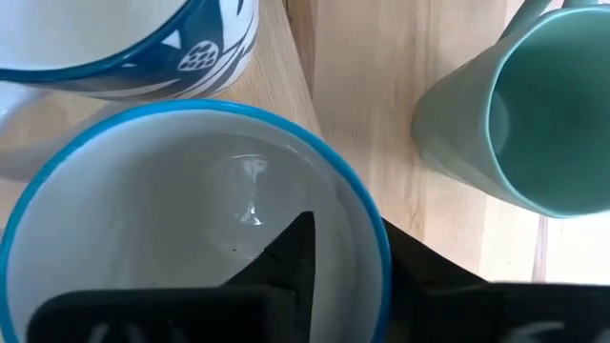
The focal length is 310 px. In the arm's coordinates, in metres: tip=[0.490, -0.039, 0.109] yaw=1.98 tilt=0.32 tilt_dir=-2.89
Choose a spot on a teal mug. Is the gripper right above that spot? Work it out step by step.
Teal mug: at (511, 124)
Going straight down, the gripper lands at: (316, 192)
Offset right in the picture ≈ 0.136 m
Offset up in the picture ≈ 0.049 m
Picture right, in the arm's axes = (cos(yaw), sin(yaw)) = (cos(1.98), sin(1.98)) = (-0.398, 0.917)
Picture up, in the arm's axes = (-sin(yaw), cos(yaw)) = (-0.917, -0.398)
Move = offset right * picture right + offset up * picture up = 0.136 * (-0.398, 0.917) + 0.049 * (-0.917, -0.398) = (-0.099, 0.105) m
Goal = tip + move = (0.490, -0.039) + (-0.099, 0.105) = (0.391, 0.066) m
Length of the move = sqrt((-0.099)^2 + 0.105^2) = 0.144 m
Lined up (within 0.02 m)? 0.144 >= 0.02, so no
